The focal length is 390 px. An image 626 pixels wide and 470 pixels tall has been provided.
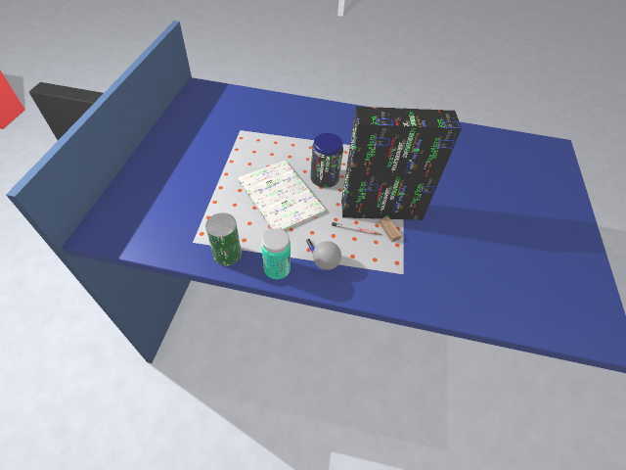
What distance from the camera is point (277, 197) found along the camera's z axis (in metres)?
1.046

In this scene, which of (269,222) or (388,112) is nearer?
(388,112)

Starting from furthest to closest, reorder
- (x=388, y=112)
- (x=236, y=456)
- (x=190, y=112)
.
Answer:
(x=236, y=456), (x=190, y=112), (x=388, y=112)

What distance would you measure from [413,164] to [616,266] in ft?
5.602

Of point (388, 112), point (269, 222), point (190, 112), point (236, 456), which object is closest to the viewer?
point (388, 112)

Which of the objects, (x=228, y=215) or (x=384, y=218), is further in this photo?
(x=384, y=218)

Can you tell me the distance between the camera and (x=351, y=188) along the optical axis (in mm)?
937

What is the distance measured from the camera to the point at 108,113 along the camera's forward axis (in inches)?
39.31

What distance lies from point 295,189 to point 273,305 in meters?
0.798

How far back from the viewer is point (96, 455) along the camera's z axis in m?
1.342

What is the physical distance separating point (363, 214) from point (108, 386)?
1.206 meters

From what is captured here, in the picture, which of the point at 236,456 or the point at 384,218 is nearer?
the point at 384,218

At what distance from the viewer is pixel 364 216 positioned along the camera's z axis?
102.2 centimetres

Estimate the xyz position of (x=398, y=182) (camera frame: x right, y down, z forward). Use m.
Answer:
(0.204, -0.124, 0.922)

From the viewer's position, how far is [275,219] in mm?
998

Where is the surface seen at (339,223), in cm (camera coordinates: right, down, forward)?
(7.0, -2.9, 100.1)

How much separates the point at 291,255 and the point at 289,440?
82.8 cm

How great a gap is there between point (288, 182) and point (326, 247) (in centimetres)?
28.3

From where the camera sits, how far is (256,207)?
3.375 ft

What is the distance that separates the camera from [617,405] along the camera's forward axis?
1.528 m

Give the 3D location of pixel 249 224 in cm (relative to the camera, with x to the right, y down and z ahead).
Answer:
(-16.2, -2.6, 99.7)

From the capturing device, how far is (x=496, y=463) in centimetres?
138.5

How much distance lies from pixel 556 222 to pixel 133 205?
1133 mm
